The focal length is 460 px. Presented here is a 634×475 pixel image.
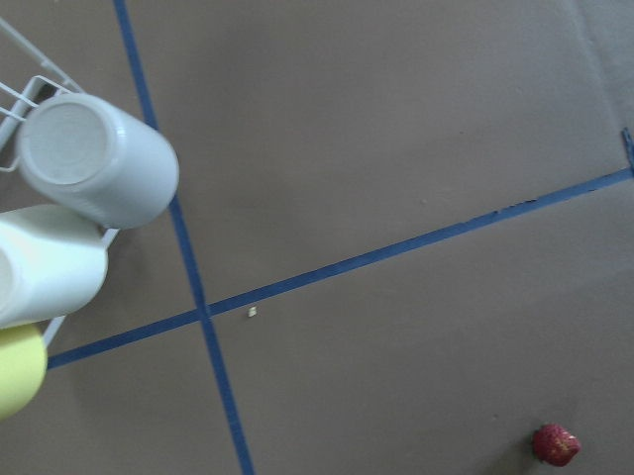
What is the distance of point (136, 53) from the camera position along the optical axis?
405mm

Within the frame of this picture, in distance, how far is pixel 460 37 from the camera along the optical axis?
0.419 metres

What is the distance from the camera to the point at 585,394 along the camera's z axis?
15.29 inches

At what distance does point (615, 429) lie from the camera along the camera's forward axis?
38.7 centimetres

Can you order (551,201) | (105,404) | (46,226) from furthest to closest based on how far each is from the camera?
(551,201)
(105,404)
(46,226)

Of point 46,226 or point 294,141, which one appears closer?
point 46,226

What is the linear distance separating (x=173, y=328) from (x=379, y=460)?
0.663 ft

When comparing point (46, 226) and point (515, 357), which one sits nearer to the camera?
point (46, 226)

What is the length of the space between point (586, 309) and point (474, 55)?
0.245m

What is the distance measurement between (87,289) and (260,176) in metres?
0.167

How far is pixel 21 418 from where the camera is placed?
14.63 inches

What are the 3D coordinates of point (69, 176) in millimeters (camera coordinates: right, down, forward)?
(-136, -35, 252)

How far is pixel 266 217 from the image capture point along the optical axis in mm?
396

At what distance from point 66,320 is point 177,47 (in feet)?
0.831

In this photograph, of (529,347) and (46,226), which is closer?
(46,226)

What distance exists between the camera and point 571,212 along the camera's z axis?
405 mm

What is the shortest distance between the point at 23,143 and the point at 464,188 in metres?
0.328

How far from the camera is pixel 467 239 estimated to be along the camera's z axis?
1.311 feet

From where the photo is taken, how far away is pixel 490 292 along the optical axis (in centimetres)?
39.5

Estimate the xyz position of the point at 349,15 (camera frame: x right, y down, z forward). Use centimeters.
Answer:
(2.9, -20.4, 41.7)

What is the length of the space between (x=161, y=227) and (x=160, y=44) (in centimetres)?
16.3

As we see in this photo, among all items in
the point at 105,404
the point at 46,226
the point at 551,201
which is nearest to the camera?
the point at 46,226

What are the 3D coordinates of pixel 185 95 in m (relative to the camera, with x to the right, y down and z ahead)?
(-0.115, -0.127, 0.403)
